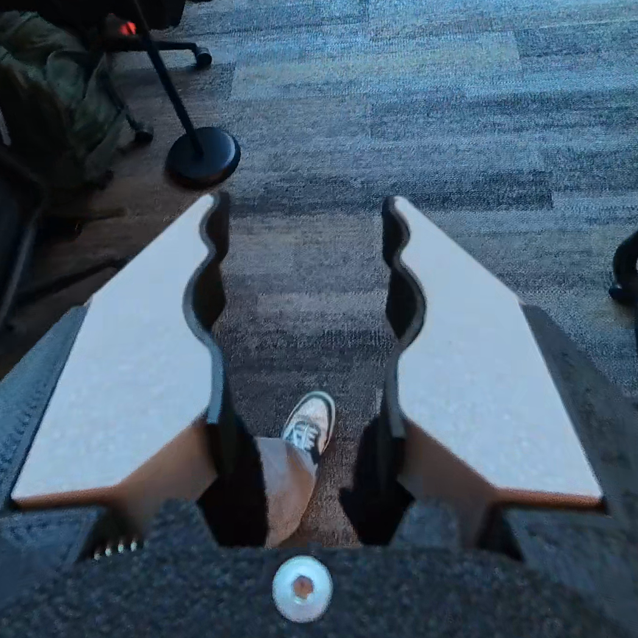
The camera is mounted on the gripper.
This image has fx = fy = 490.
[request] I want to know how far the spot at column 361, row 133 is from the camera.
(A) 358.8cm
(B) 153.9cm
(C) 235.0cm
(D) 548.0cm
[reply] B
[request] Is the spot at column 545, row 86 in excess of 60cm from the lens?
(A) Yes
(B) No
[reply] A
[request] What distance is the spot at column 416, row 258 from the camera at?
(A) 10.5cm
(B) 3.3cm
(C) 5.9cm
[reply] A
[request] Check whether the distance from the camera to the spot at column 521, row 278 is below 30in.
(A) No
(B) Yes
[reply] A
